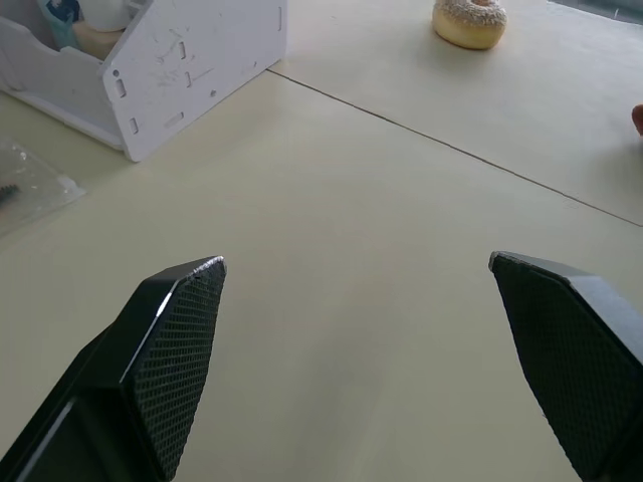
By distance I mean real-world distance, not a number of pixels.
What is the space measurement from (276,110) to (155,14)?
128 mm

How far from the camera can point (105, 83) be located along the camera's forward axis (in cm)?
22.5

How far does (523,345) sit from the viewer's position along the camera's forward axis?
8.4 centimetres

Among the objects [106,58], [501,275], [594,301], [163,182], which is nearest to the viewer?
[594,301]

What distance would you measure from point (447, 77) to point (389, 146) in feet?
0.462

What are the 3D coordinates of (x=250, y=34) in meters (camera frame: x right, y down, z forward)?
(-0.058, -0.164, 0.318)

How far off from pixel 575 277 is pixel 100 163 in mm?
296

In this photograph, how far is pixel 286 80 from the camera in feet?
1.209

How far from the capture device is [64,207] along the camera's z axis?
25.5 centimetres

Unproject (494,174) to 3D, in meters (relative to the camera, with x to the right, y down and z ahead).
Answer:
(0.140, -0.051, 0.319)

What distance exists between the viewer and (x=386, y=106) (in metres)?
0.360

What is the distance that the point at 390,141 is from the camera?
1.087 ft

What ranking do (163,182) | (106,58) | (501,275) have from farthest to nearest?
(163,182), (106,58), (501,275)

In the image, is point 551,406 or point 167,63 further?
point 167,63

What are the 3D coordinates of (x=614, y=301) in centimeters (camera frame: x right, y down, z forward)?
(4.9, 1.1, 6.6)

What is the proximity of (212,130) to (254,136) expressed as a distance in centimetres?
3.4

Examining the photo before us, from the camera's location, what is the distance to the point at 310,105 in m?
0.350

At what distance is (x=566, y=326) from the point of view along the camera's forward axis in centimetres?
7.0

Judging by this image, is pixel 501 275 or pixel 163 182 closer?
pixel 501 275

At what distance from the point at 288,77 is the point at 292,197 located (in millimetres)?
153

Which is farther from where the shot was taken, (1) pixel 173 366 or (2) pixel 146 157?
(2) pixel 146 157

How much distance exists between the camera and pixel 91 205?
0.848ft
